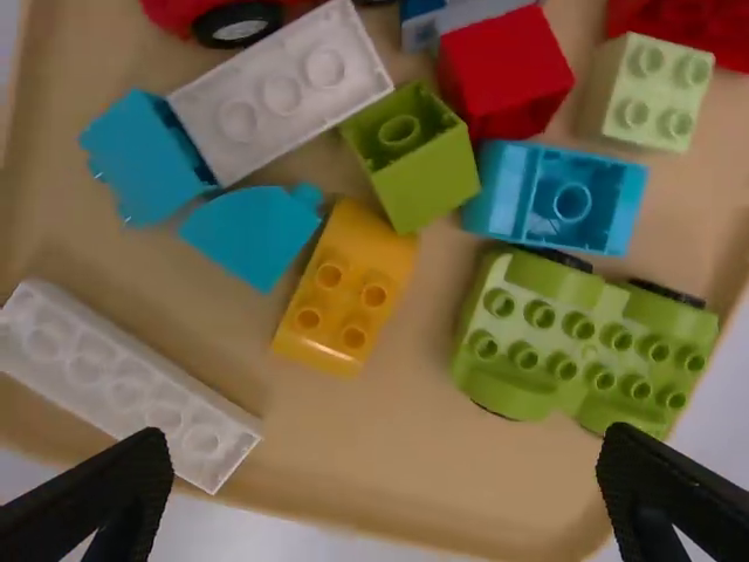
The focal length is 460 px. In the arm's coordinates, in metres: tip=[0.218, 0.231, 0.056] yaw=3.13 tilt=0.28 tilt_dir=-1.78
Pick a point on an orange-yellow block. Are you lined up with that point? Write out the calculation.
Orange-yellow block: pixel (357, 274)
Where the gripper would land: (375, 352)
Gap right in the picture: about -0.005 m
Gap up in the picture: about 0.027 m
Picture right, in the arm's axes = (cos(yaw), sin(yaw)) = (cos(3.13), sin(3.13)) = (-1.000, 0.012)
Picture up, in the arm's axes = (-sin(yaw), cos(yaw)) = (-0.012, -1.000)
Move = gap right * picture right + gap up * picture up = -0.005 * (-1.000, 0.012) + 0.027 * (-0.012, -1.000) = (0.005, -0.027) m
Target = tip + move = (0.218, 0.231) + (0.005, -0.027) = (0.223, 0.204) m
Length of the move = sqrt(0.005^2 + (-0.027)^2) = 0.027 m
Lined up (within 0.02 m)? 0.027 >= 0.02, so no
